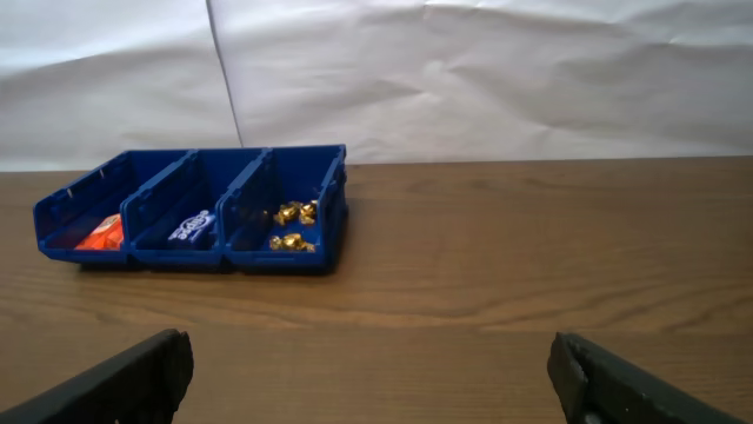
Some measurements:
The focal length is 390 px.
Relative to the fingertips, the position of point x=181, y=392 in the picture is lower.
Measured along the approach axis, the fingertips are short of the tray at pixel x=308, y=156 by 14.4 inches.
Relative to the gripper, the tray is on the left.
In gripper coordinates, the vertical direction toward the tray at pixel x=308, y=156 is down.
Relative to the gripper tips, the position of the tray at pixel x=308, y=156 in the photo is higher.
